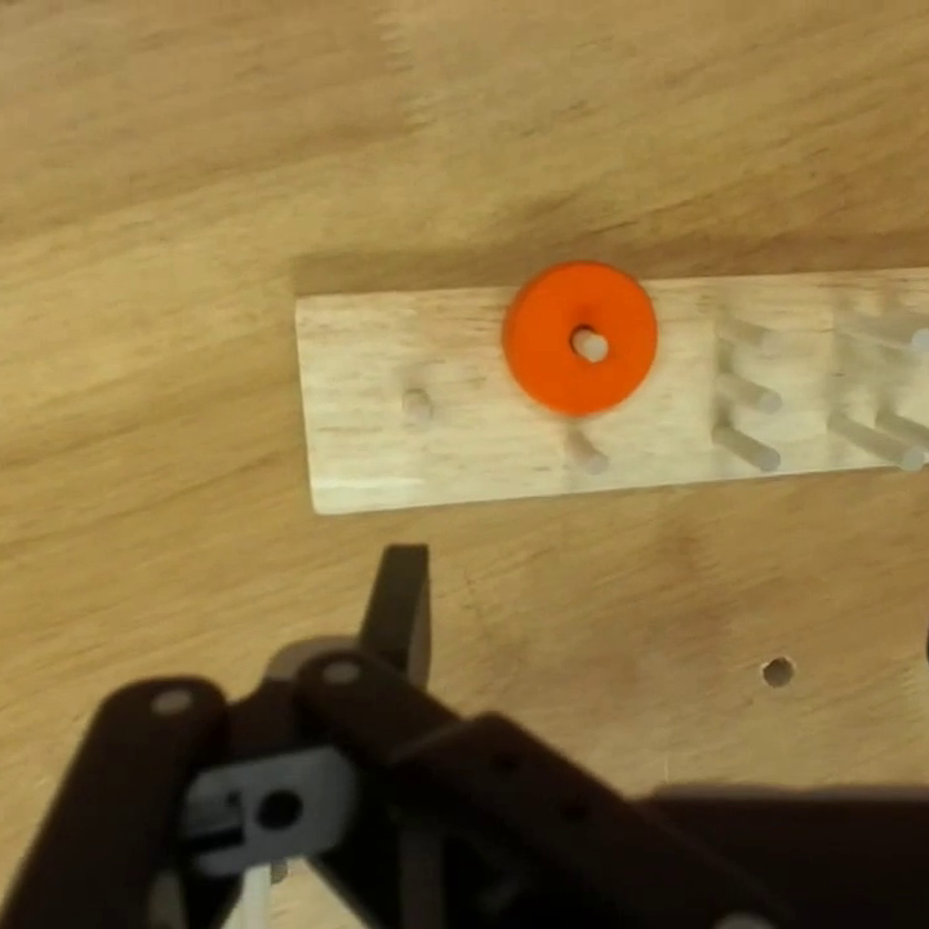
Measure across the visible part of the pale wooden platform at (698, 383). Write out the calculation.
Actual span: about 5.3 cm
Edge pixels: (693, 278), (704, 479)
Span in pixels = sqrt((704 - 693)^2 + (479 - 278)^2) = 201 px
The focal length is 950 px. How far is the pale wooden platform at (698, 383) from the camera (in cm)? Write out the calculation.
Depth = focal length * actual span / span in pixels = 950 * 5.3 / 201 = 25.0 cm
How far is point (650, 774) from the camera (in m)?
0.289
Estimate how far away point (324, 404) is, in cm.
22.9
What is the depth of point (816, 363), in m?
0.250
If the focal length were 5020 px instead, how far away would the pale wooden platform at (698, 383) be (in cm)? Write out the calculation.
Depth = focal length * actual span / span in pixels = 5020 * 5.3 / 201 = 132.4 cm
